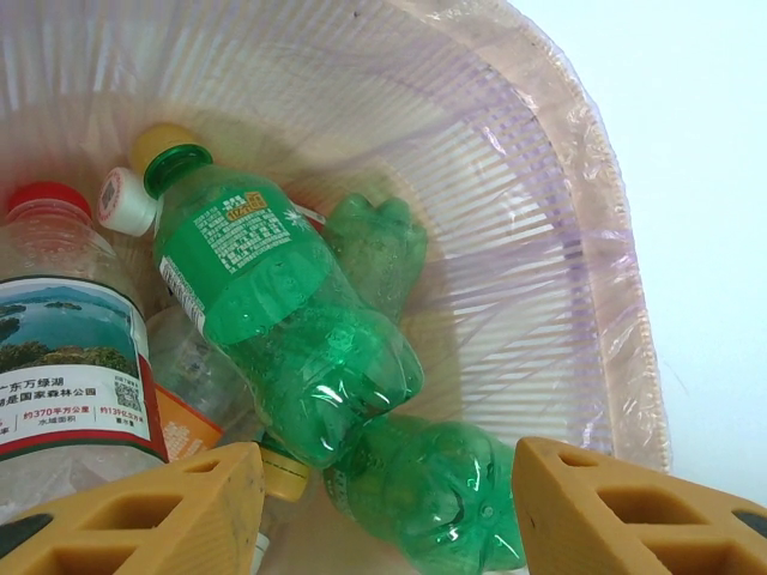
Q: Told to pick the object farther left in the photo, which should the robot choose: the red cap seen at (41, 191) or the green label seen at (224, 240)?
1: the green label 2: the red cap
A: 2
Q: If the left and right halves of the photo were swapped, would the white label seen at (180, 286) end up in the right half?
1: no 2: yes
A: 2
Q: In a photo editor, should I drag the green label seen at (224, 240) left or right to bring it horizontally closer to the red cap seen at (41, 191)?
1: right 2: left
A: 2
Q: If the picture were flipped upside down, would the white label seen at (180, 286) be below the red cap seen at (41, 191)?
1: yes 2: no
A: 2
